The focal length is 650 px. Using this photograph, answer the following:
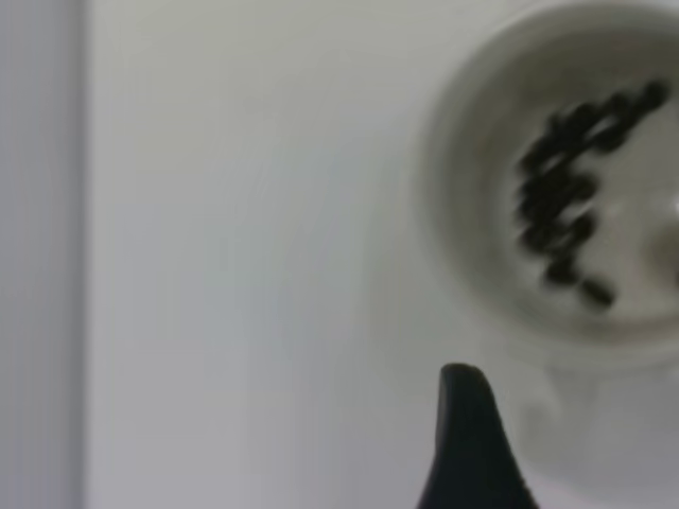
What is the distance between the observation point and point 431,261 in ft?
0.860

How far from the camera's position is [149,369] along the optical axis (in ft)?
1.171

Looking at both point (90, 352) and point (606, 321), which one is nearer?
point (606, 321)

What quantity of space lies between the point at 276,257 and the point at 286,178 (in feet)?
0.124

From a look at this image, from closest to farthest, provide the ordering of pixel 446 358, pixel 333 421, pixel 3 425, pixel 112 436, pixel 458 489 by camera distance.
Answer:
pixel 458 489 → pixel 446 358 → pixel 333 421 → pixel 112 436 → pixel 3 425

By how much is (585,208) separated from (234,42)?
0.191 metres

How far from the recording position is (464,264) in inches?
9.89

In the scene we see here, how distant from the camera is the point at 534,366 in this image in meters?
0.237

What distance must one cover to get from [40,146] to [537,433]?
0.338 metres

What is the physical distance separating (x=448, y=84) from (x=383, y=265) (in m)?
0.079

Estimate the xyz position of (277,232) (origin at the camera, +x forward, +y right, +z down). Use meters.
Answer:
(0.312, -0.033, -0.014)

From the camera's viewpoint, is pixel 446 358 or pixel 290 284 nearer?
pixel 446 358

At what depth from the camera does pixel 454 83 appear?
260mm

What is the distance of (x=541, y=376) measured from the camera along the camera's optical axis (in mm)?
236

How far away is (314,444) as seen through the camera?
0.981 ft

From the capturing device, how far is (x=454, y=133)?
0.260 m

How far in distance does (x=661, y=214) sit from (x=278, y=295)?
0.551 feet

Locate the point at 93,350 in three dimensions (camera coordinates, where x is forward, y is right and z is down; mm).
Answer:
(381, -147, 52)

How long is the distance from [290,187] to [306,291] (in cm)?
5.0

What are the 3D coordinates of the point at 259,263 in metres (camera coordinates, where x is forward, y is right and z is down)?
(0.317, -0.043, 0.001)

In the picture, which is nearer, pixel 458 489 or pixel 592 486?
pixel 458 489

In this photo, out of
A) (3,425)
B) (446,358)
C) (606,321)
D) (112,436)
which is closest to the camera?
(606,321)

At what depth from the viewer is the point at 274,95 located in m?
0.314
